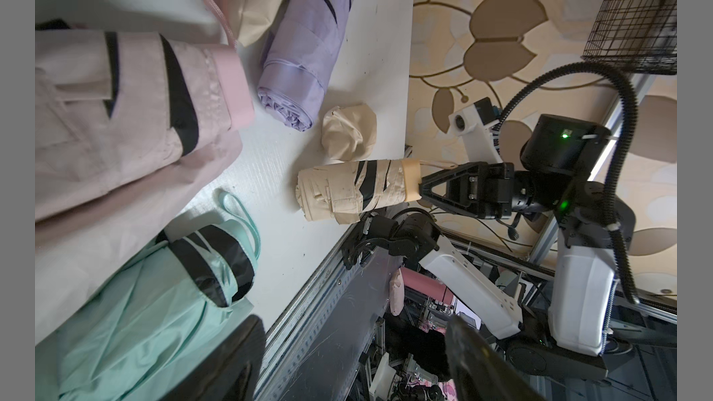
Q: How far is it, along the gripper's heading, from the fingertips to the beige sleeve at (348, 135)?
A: 0.233 m
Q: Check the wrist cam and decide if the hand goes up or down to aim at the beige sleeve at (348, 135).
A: Up
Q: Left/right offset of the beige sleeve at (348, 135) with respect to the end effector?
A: Left 0.008 m
